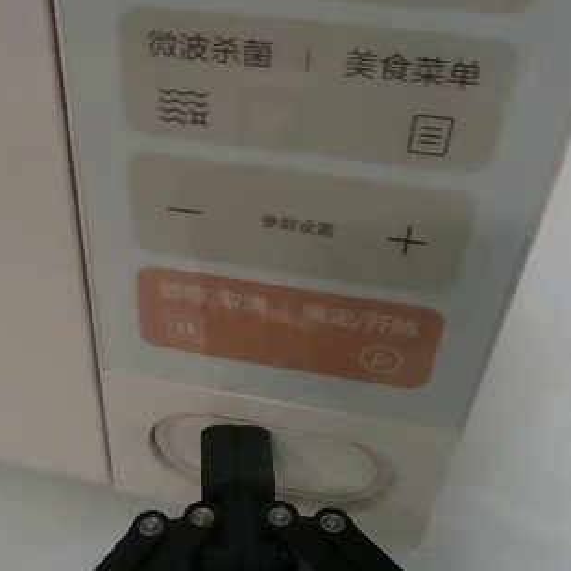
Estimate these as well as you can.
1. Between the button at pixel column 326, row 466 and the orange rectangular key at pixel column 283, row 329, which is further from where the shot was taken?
The button
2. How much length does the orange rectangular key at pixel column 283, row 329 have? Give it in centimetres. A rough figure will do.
6 cm
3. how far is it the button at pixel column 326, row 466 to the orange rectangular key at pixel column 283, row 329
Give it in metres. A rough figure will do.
0.05 m
